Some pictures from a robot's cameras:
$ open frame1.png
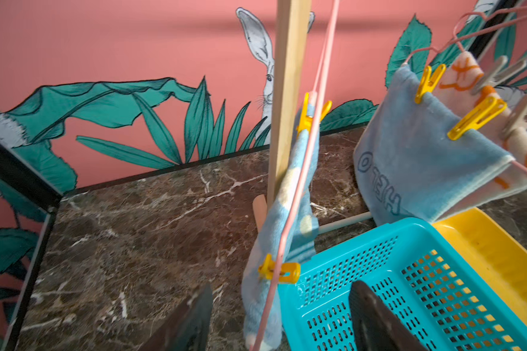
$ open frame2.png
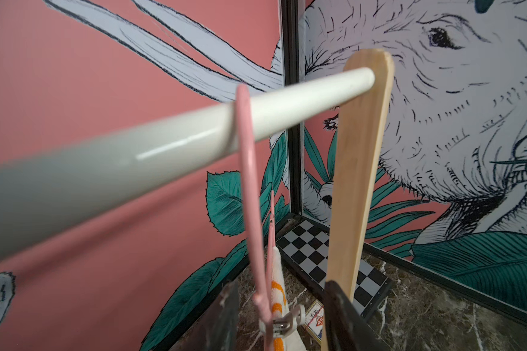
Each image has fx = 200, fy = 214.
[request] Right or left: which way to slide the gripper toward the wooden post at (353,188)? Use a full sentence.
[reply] Compared with the jaws, the wooden post at (353,188) is off to the right.
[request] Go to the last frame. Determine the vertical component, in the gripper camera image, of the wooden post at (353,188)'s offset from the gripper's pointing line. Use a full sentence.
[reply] The vertical component of the wooden post at (353,188)'s offset from the gripper axis, in the wrist image, is 1.3 centimetres up.
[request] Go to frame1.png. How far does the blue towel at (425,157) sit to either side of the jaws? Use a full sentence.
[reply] Compared with the fingertips, the blue towel at (425,157) sits off to the side by 21.9 centimetres to the right.
